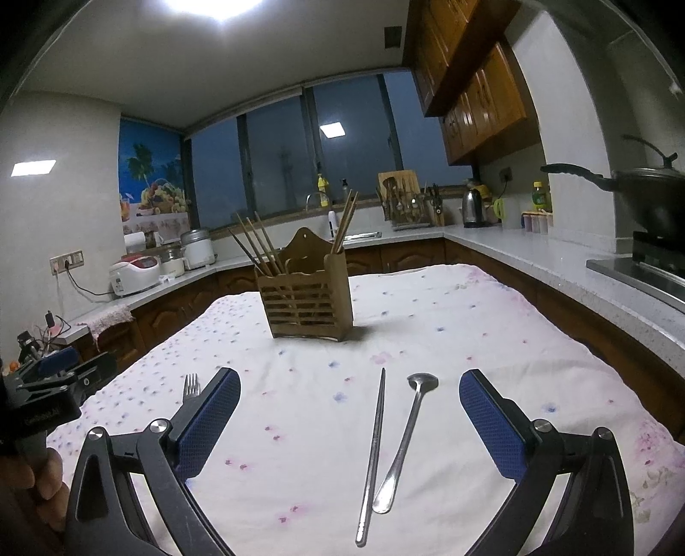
what is distance of the point at <495, 237> to the camera
In inches, please. Reply in plain English.
Maybe 36.6 inches.
Which is the closer of the two, the long-handled spoon near <405, 436> or the wooden slatted utensil holder near <306, 299>? Reply in plain English.
Pretty sure it's the long-handled spoon.
Does the point at <358, 349> fall at a range of less than 10 inches from the camera? Answer yes or no.
no
Using depth, how far is the metal chopstick near <372, 453> from the wooden slatted utensil holder near <306, 299>? In inches, please. Reply in plain English.
Roughly 11.3 inches in a straight line.
